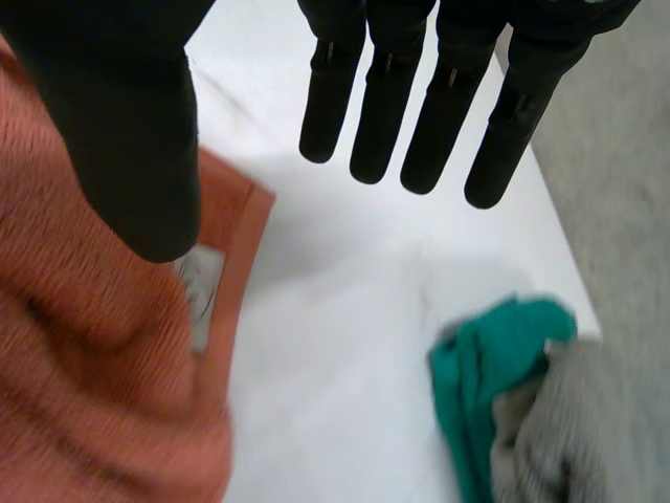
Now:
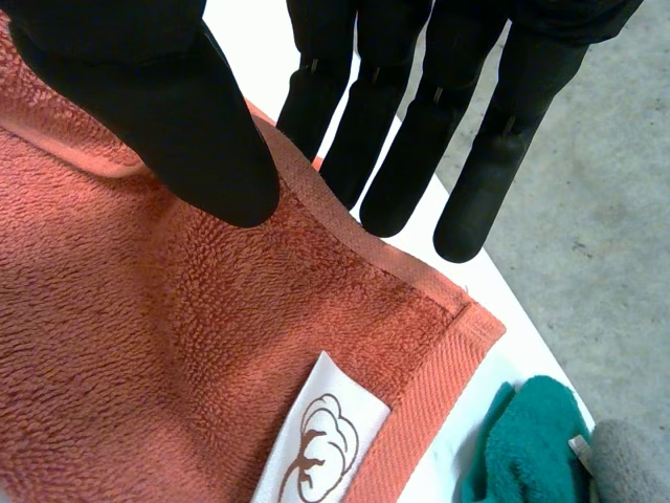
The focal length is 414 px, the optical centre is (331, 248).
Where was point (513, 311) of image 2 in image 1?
[555, 244]
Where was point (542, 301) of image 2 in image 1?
[591, 241]
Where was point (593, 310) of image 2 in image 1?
[639, 259]
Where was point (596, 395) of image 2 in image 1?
[619, 337]
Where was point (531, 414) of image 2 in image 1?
[516, 314]
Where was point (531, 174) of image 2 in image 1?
[613, 112]
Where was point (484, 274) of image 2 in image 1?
[535, 204]
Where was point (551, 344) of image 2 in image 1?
[588, 283]
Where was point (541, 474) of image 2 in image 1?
[497, 346]
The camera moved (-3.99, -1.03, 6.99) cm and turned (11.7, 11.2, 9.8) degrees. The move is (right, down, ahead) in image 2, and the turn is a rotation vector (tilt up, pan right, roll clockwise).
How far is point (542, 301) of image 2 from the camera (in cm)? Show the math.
Match in image 1: (591, 241)
Lens distortion: small
With the camera's turn undone = (591, 241) rotated by (-11.7, -11.2, -9.8) degrees = (493, 289)
Parallax in x = 493 - 542 = -49 px
Pixels from centre = 493 - 331 = 162 px
Depth = (focal length * move right - pixels from centre * move ahead) / parallax = (414 * (-3.99) - 162 * 6.99) / (-49) = (-1651.86 - 1132.38) / (-49) = -2784.24 / (-49) = 56.8 cm
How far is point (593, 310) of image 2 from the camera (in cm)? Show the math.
Match in image 1: (639, 259)
Lens distortion: small
With the camera's turn undone = (639, 259) rotated by (-11.7, -11.2, -9.8) degrees = (536, 297)
Parallax in x = 536 - 593 = -57 px
Pixels from centre = 536 - 331 = 205 px
Depth = (focal length * move right - pixels from centre * move ahead) / parallax = (414 * (-3.99) - 205 * 6.99) / (-57) = (-1651.86 - 1432.95) / (-57) = -3084.81 / (-57) = 54.1 cm
